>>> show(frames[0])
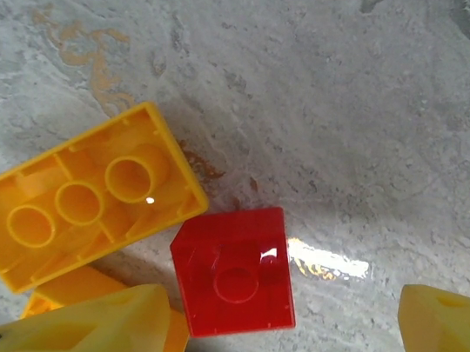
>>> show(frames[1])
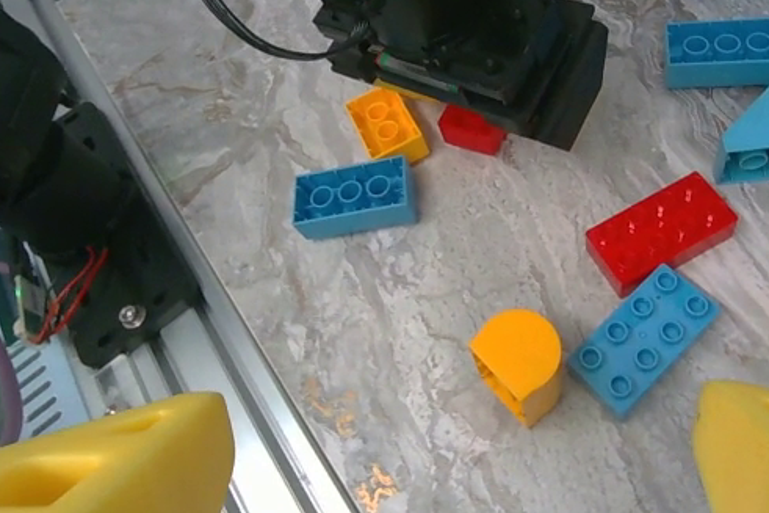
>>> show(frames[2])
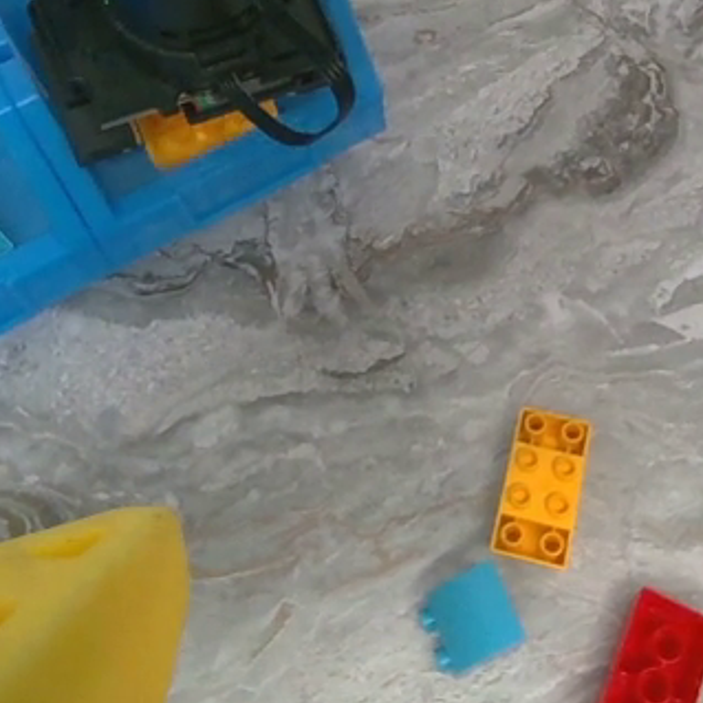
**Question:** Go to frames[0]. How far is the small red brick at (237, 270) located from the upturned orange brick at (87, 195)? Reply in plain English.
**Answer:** Around 46 millimeters, point to point.

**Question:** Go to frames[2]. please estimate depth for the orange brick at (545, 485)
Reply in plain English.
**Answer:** Its depth is about 361 millimeters.

